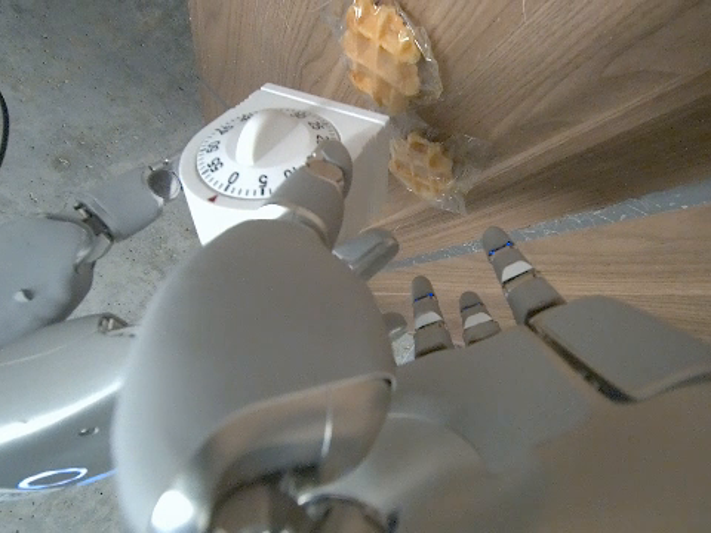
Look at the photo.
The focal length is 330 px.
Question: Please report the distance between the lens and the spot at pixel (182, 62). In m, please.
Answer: 0.98 m.

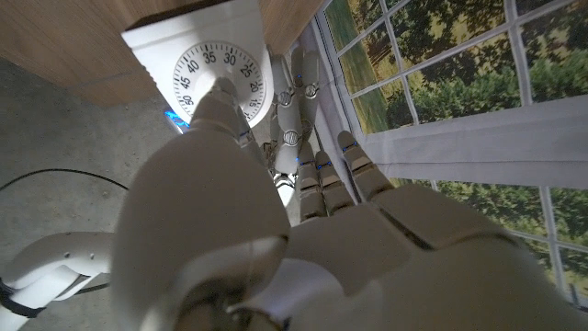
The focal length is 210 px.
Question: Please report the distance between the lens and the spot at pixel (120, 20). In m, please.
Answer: 0.38 m.

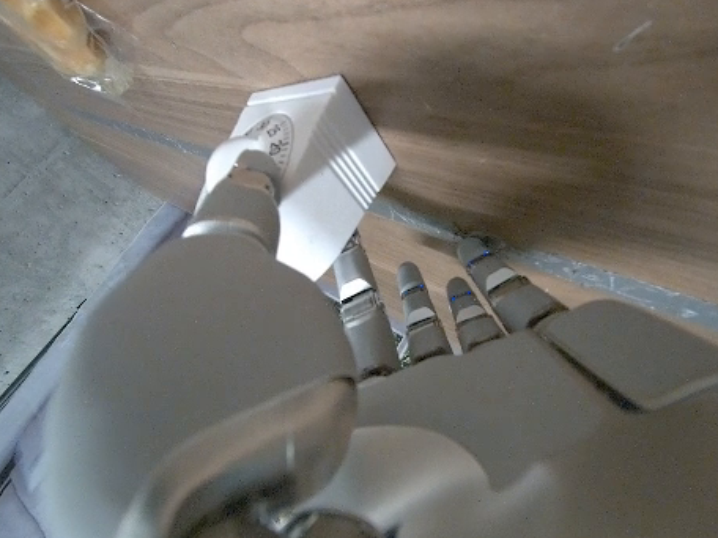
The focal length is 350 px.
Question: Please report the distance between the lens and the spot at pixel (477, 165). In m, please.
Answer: 0.11 m.

